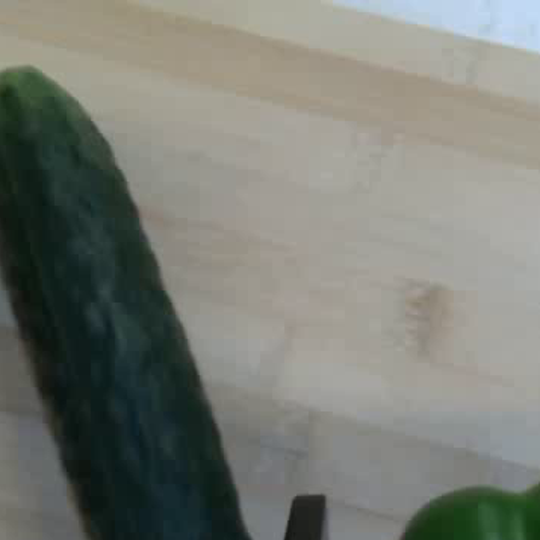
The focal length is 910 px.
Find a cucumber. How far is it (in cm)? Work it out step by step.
Pixel: (117, 377)
Edge pixels: (31, 362), (174, 314)
Size in the image = sqrt((174 - 31)**2 + (362 - 314)**2) = 151 px
Physical size ~ 3.8 cm
Distance = focal length * physical size / size in the image = 910 * 3.8 / 151 = 22.9 cm
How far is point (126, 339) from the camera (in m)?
0.225
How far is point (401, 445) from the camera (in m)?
0.256
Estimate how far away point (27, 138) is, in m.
0.245
